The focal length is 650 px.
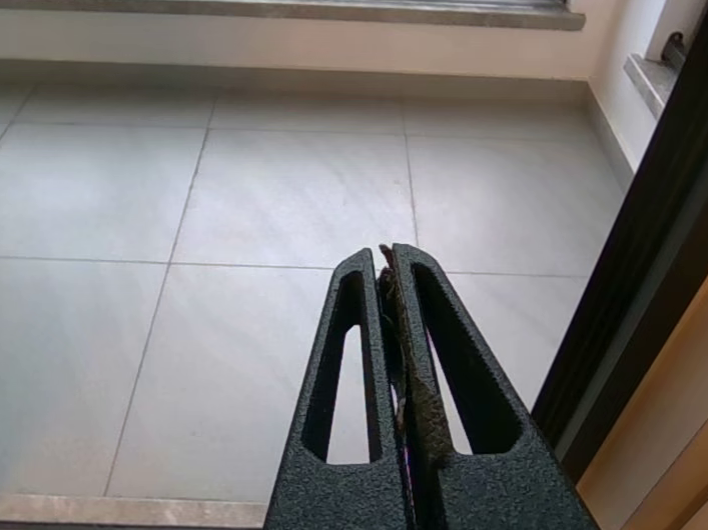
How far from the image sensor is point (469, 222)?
1699mm

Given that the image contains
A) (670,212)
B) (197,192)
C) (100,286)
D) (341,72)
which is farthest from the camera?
(341,72)

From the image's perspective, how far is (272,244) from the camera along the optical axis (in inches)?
62.60

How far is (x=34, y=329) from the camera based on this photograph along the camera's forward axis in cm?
135.8

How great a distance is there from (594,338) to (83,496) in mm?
911

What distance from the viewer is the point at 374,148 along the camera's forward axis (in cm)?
191.3

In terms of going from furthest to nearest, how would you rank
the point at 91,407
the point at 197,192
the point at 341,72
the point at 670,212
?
the point at 341,72 > the point at 197,192 > the point at 91,407 > the point at 670,212

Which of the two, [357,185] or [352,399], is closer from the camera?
[352,399]

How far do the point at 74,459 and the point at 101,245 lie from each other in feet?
1.91

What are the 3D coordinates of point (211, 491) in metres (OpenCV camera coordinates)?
(-0.256, 0.406, 1.121)

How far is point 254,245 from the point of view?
1586 millimetres

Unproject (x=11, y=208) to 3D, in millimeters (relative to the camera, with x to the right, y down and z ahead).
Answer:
(-889, -146, 1627)

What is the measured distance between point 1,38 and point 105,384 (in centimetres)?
133.8

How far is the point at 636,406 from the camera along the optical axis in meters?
0.61

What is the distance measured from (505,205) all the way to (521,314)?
393mm

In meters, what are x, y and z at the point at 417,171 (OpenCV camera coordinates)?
(0.175, -0.264, 1.844)

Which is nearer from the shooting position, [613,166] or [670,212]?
[670,212]

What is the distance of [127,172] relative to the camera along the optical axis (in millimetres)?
1765

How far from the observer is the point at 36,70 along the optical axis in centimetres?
206.5

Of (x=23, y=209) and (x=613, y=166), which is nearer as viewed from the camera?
(x=23, y=209)

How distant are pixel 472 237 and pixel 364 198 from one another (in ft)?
1.01

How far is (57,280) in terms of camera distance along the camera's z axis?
146.2 centimetres

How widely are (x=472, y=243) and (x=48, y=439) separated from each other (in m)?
1.06
